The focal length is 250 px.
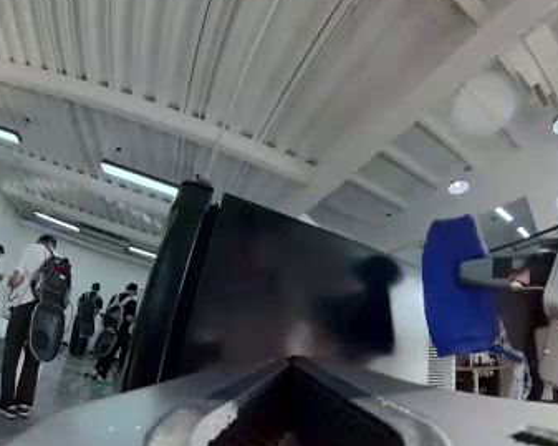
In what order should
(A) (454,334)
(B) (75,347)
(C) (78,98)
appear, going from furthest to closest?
(B) (75,347) → (C) (78,98) → (A) (454,334)

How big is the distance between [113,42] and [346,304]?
2.52m

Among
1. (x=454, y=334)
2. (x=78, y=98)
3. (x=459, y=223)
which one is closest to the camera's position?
(x=454, y=334)

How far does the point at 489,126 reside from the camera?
2384mm

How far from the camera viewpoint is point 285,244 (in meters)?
0.24

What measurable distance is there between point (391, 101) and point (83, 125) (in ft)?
10.70

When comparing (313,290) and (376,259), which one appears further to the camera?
(376,259)

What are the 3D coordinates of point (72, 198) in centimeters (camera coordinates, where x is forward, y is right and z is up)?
(393.0, -384.9, 49.7)

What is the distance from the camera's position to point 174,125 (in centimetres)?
218.4

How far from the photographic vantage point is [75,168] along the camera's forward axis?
329.9 centimetres

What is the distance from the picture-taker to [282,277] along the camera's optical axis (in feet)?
0.75

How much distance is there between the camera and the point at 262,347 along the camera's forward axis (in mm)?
194

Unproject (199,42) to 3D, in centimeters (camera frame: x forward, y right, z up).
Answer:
(161.4, -59.7, 135.0)

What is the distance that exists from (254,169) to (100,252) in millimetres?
3599

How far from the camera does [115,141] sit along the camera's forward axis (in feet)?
8.88

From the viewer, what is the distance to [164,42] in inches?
63.92

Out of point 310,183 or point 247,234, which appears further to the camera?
point 310,183

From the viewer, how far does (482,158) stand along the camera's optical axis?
2.82m

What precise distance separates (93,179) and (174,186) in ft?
6.14

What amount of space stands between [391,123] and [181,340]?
1.96 metres

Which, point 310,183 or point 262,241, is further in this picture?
point 310,183

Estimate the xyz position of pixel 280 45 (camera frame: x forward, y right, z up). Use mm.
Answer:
(1588, 3, 1268)

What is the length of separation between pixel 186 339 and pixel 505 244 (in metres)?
6.75
